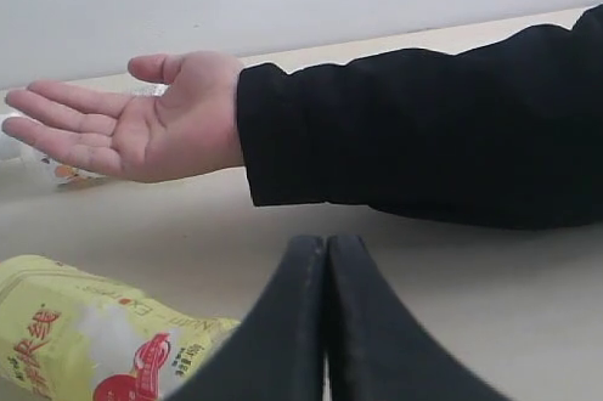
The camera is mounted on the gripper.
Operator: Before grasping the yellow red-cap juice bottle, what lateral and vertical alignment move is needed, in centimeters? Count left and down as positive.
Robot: +12.1, +12.7
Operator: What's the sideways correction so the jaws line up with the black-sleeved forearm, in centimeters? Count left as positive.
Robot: -8.3
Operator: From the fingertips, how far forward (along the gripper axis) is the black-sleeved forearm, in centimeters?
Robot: 18.6
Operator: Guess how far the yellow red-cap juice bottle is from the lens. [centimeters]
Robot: 28.8
